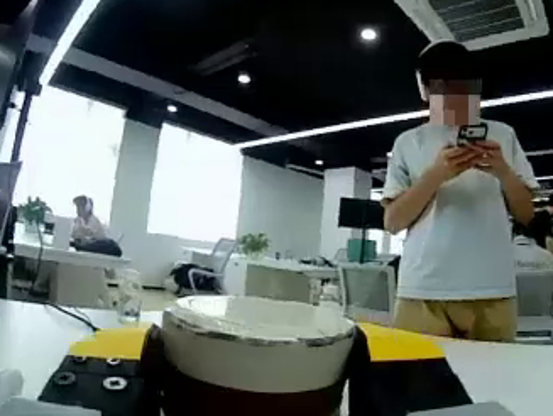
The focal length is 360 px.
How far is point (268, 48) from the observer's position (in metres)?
3.32

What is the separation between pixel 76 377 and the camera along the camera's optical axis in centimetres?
6.9

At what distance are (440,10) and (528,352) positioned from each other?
7.224ft

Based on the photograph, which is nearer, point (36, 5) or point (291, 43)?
point (36, 5)

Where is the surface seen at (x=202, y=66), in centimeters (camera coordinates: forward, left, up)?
(369.9, 82.3, 157.5)

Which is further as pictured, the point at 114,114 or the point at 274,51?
the point at 114,114

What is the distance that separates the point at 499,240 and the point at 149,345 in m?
1.14

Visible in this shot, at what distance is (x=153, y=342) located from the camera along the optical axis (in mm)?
95

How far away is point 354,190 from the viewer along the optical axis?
583.5 cm

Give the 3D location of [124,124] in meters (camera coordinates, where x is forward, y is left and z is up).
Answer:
(4.375, 2.039, 1.100)

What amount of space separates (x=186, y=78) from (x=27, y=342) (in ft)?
13.19

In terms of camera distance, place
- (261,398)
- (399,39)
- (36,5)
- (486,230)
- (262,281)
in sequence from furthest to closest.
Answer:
(262,281) > (399,39) > (486,230) > (36,5) > (261,398)

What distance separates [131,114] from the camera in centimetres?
443.4

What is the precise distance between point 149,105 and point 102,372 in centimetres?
502.5

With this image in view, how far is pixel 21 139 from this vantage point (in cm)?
84.4

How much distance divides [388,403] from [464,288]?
3.549 ft

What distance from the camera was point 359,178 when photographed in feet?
19.55

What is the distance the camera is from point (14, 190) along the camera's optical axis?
73.9 cm

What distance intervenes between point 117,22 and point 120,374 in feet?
12.36

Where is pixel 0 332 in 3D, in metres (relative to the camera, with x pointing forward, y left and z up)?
(0.471, 0.484, -0.244)

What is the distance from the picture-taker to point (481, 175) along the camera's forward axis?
0.98 meters

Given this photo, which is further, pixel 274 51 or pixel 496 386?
pixel 274 51

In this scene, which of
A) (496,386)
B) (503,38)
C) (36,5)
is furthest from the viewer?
(503,38)
